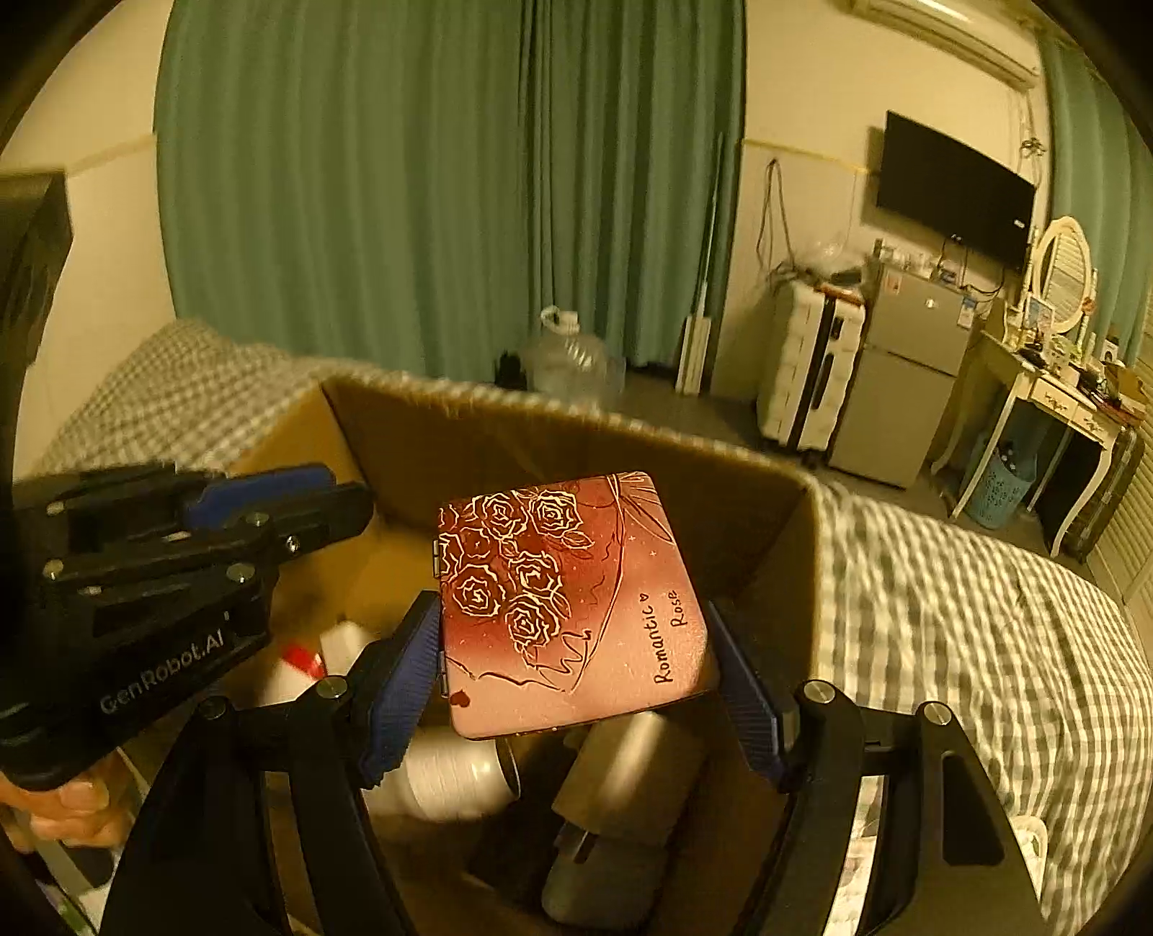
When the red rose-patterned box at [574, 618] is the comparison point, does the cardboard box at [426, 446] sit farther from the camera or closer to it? Farther.
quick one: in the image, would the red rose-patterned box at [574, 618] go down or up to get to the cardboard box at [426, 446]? Up.
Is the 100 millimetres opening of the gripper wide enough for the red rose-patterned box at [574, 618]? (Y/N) Y.
